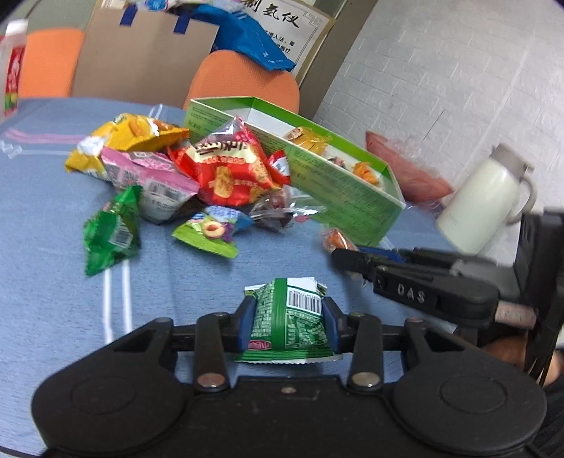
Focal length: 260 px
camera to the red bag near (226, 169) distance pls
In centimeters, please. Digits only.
18.4

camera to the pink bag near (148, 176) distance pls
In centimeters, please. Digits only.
14.8

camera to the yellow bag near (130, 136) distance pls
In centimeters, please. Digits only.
16.3

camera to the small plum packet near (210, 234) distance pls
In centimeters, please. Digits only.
17.2

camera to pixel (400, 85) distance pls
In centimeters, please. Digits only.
71.1

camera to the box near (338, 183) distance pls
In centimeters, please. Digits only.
26.0

